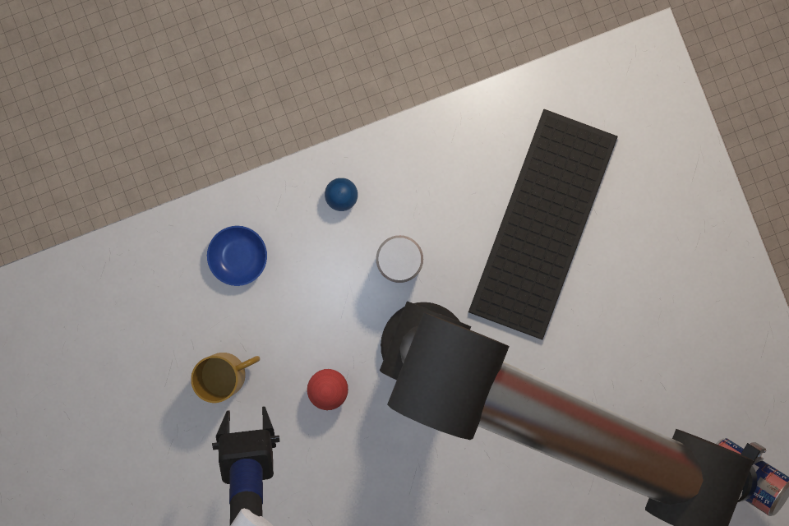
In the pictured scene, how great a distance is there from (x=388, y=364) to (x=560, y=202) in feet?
1.307

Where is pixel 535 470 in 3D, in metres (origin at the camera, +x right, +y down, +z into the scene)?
(0.232, 0.342, 1.767)

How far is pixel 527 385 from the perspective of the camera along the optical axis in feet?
4.155

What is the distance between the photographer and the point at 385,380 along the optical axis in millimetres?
1770

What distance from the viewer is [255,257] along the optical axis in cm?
177.0

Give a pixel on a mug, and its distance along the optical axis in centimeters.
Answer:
[219, 376], 176.7 centimeters

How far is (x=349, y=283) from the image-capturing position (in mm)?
1773

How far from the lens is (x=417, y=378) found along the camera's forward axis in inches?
47.74

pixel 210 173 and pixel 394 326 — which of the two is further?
pixel 210 173

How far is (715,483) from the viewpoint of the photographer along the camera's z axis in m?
1.388

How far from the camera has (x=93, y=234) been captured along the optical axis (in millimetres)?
1775

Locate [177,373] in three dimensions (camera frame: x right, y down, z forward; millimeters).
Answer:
(-358, 183, 1771)

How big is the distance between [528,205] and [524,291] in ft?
0.465

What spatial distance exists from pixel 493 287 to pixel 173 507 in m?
0.640

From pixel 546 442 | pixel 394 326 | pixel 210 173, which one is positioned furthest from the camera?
pixel 210 173

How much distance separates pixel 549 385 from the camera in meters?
1.297

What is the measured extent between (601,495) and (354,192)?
0.641 meters

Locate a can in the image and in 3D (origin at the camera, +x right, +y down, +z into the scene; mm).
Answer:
[399,259], at (8, -6, 1664)

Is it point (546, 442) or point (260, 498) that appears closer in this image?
point (546, 442)
